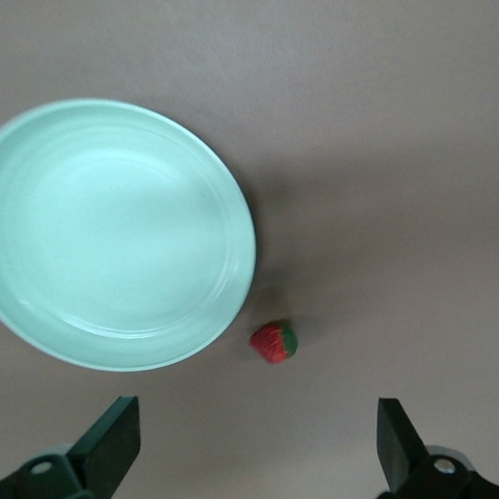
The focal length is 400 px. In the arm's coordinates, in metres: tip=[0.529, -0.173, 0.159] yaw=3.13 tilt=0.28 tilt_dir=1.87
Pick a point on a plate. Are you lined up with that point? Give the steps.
Plate: pixel (105, 228)
Where the gripper would land: (254, 275)
Error right in the image ≈ -0.108 m
Error up in the image ≈ 0.033 m
Image right, in the arm's axes = (cos(yaw), sin(yaw)) = (cos(3.13), sin(3.13)) = (-1.000, 0.012)
Image up, in the arm's axes = (-sin(yaw), cos(yaw)) = (-0.012, -1.000)
Move = error right * image right + error up * image up = -0.108 * (-1.000, 0.012) + 0.033 * (-0.012, -1.000) = (0.108, -0.034) m
Target = tip + move = (0.529, -0.173) + (0.108, -0.034) = (0.637, -0.207) m
Length of the move = sqrt(0.108^2 + (-0.034)^2) = 0.113 m
Lined up (within 0.02 m)? 0.113 >= 0.02, so no
